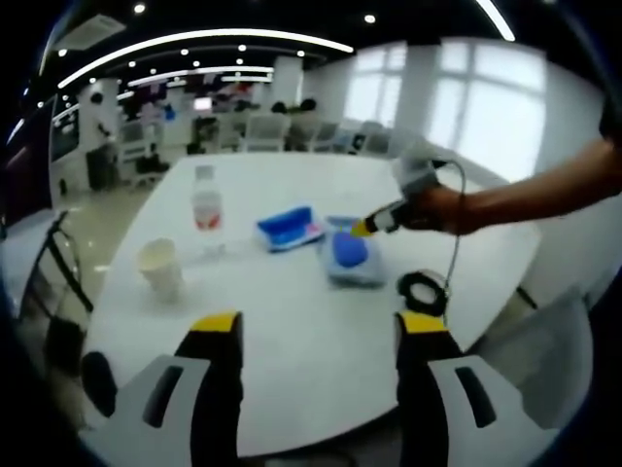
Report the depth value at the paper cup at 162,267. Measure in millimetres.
217 millimetres
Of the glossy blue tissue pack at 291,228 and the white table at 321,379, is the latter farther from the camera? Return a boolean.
False
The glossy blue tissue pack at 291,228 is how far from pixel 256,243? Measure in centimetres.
8.3 centimetres
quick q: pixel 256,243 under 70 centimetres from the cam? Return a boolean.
True
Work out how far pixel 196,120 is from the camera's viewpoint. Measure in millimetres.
3318 millimetres
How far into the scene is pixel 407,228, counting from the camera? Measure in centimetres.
32.9 centimetres
